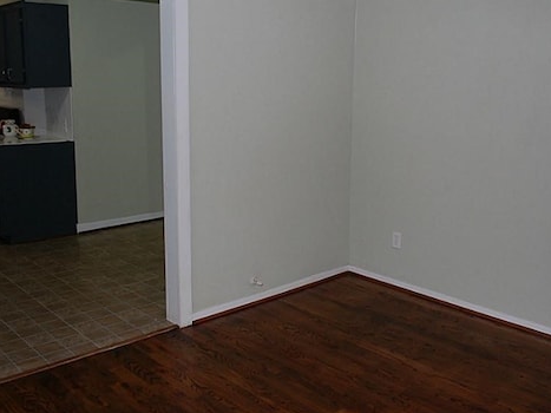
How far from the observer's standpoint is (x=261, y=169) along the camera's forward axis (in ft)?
13.5

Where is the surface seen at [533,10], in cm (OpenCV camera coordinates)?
(157, -120, 351)

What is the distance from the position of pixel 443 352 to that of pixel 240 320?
1.32m

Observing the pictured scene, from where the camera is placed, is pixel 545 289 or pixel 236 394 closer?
pixel 236 394

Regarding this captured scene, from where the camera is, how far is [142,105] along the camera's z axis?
6.30m

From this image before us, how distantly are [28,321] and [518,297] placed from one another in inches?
125

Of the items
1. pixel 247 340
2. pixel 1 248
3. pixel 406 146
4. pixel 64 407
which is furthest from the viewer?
pixel 1 248

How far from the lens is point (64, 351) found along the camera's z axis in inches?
137

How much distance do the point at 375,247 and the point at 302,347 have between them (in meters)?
1.38

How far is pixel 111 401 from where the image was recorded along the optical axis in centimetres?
298

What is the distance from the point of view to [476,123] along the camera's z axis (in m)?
3.89

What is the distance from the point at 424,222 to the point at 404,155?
0.52 m

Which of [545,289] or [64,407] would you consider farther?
[545,289]

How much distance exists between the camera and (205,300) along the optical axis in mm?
3951

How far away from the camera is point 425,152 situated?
13.8ft

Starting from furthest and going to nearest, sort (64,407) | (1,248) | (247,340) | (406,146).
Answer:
1. (1,248)
2. (406,146)
3. (247,340)
4. (64,407)

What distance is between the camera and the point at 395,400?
2996mm

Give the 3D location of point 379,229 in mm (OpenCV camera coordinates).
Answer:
(818, 181, 4620)

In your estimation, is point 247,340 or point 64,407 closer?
point 64,407

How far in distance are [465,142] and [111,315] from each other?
8.67 feet

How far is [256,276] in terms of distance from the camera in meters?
4.22

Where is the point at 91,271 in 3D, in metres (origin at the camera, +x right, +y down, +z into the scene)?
(-1.48, 0.53, 4.83)

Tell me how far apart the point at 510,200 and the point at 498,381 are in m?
1.21
